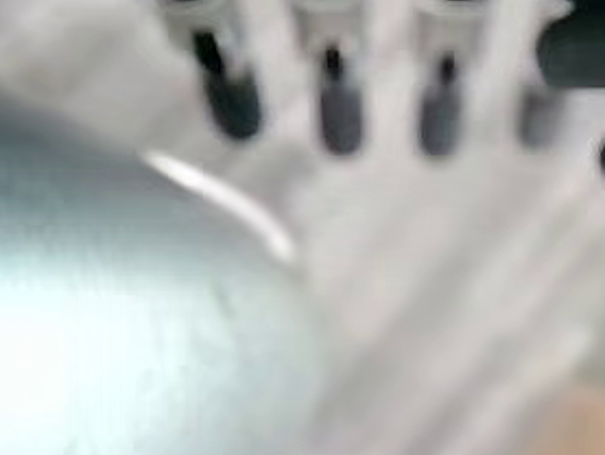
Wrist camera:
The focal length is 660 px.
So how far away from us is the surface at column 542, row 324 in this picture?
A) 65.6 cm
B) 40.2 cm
A) 65.6 cm
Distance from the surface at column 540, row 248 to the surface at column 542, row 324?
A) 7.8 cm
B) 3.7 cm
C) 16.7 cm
A) 7.8 cm
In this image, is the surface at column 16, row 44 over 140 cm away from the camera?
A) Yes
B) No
B) No
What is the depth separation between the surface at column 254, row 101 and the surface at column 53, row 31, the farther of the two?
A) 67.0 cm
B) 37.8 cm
B) 37.8 cm
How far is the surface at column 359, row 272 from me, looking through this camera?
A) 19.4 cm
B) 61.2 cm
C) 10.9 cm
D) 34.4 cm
B) 61.2 cm
